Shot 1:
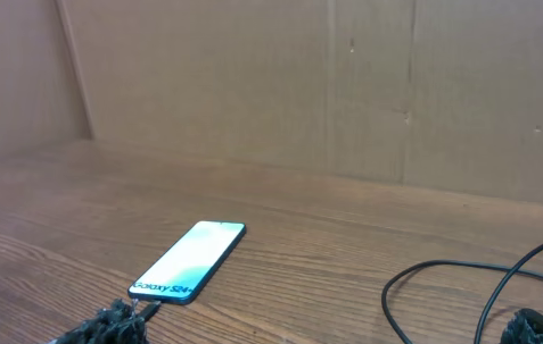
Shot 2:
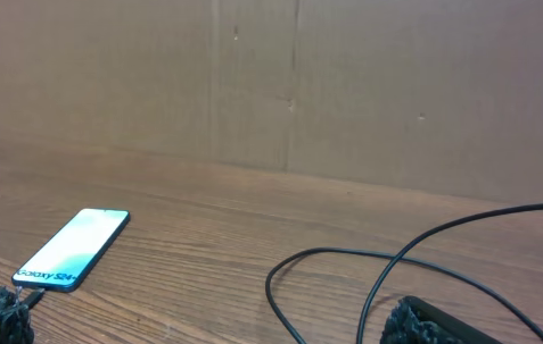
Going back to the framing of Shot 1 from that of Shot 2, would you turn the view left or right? Left.
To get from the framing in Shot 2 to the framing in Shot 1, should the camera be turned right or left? Left.
